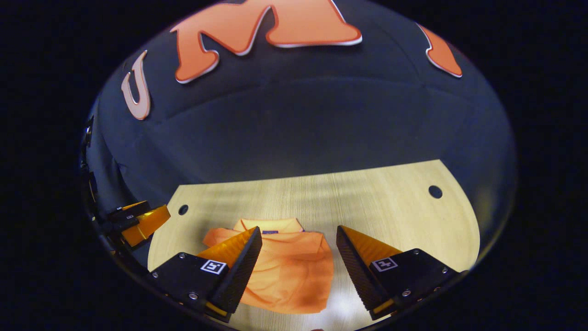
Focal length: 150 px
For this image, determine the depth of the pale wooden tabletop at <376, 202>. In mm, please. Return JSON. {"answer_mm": 314}
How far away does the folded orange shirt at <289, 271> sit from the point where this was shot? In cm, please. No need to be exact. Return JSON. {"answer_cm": 22}
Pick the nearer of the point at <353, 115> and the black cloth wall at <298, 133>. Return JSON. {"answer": "point at <353, 115>"}
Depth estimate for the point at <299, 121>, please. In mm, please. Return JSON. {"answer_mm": 254}
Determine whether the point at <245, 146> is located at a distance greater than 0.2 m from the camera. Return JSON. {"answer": true}
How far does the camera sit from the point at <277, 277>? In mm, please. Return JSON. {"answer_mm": 216}
